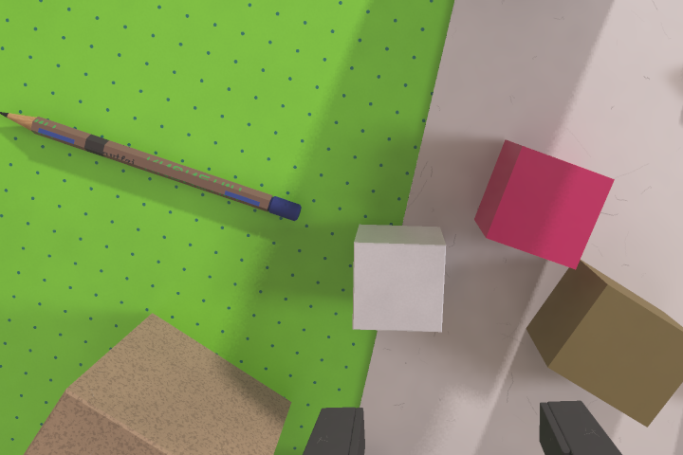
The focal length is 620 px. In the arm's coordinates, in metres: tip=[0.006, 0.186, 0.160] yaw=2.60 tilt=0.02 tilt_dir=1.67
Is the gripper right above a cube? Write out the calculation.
Cube: pixel (398, 278)
Where the gripper would land: (433, 313)
Gap right in the picture ≈ -0.014 m
Gap up in the picture ≈ 0.015 m
Picture right, in the arm's axes = (cos(yaw), sin(yaw)) = (cos(2.60), sin(2.60)) = (-0.857, 0.516)
Picture up, in the arm's axes = (-sin(yaw), cos(yaw)) = (-0.516, -0.857)
Move = gap right × picture right + gap up × picture up = -0.014 × (-0.857, 0.516) + 0.015 × (-0.516, -0.857) = (0.004, -0.020) m
Target = tip + move = (0.006, 0.186) + (0.004, -0.020) = (0.010, 0.166) m
Length of the move = √(0.004² + (-0.020)²) = 0.02040 m
Lined up (within 0.02 m)? 0.02040 ≥ 0.02, so no
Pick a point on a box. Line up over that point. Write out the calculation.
Box: pixel (163, 403)
Where the gripper would land: (433, 313)
Gap right in the picture ≈ -0.103 m
Gap up in the picture ≈ -0.026 m
Picture right, in the arm's axes = (cos(yaw), sin(yaw)) = (cos(2.60), sin(2.60)) = (-0.857, 0.516)
Picture up, in the arm's axes = (-sin(yaw), cos(yaw)) = (-0.516, -0.857)
Move = gap right × picture right + gap up × picture up = -0.103 × (-0.857, 0.516) + (-0.026) × (-0.516, -0.857) = (0.102, -0.031) m
Target = tip + move = (0.006, 0.186) + (0.102, -0.031) = (0.108, 0.155) m
Length of the move = √(0.102² + (-0.031)²) = 0.107 m
Already lined up (within 0.02 m)? 0.107 ≥ 0.02, so no
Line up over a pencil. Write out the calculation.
Pencil: pixel (157, 166)
Where the gripper would land: (433, 313)
Gap right in the picture ≈ -0.115 m
Gap up in the picture ≈ 0.059 m
Picture right, in the arm's axes = (cos(yaw), sin(yaw)) = (cos(2.60), sin(2.60)) = (-0.857, 0.516)
Picture up, in the arm's axes = (-sin(yaw), cos(yaw)) = (-0.516, -0.857)
Move = gap right × picture right + gap up × picture up = -0.115 × (-0.857, 0.516) + 0.059 × (-0.516, -0.857) = (0.068, -0.110) m
Target = tip + move = (0.006, 0.186) + (0.068, -0.110) = (0.074, 0.076) m
Length of the move = √(0.068² + (-0.110)²) = 0.129 m
Already lined up (within 0.02 m)? 0.129 ≥ 0.02, so no
